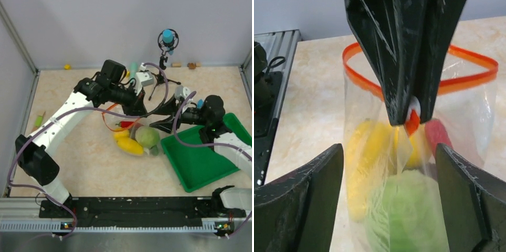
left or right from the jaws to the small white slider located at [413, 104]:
Right.
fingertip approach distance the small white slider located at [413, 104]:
1.5 centimeters.
